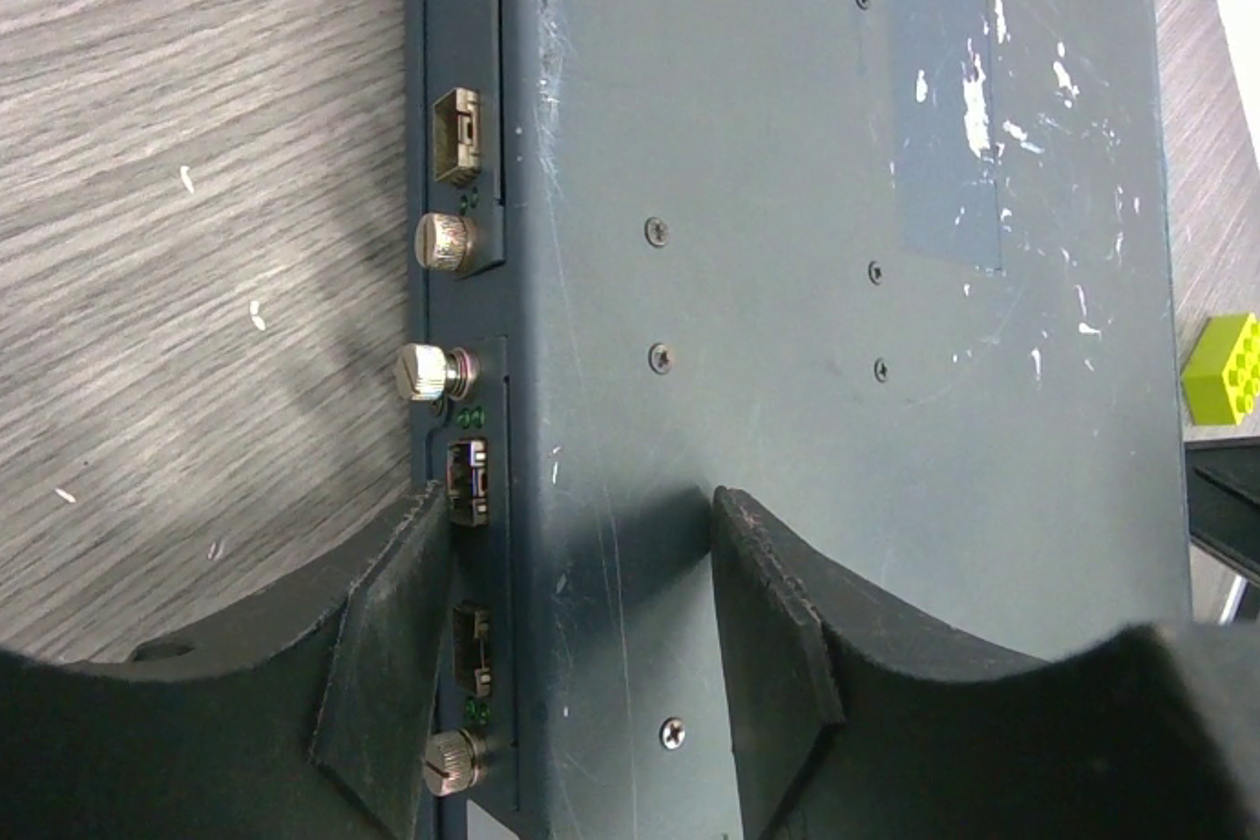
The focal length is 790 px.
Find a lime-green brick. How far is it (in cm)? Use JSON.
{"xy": [1222, 373], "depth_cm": 41.0}
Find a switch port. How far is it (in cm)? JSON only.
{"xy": [464, 451], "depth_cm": 14.0}
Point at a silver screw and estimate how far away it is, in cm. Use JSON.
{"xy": [674, 731], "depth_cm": 14.4}
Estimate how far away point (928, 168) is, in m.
0.201
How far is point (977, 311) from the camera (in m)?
0.210
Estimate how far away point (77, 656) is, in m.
0.127
